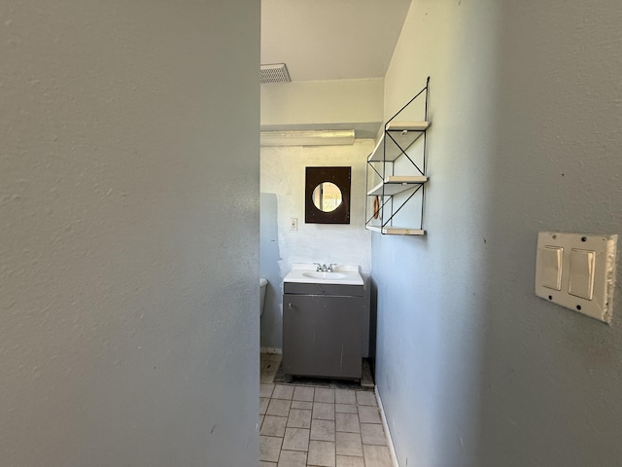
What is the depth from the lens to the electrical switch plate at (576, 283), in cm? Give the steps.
Edges: (609, 234), (609, 324)
Physical span across the view ≈ 13.8 cm
Apparent span = 324 − 234 = 90 px
Focal length ≈ 270 px
Distance from the camera = focal length × physical span / apparent span = 270 × 13.8 / 90 = 41.4 cm
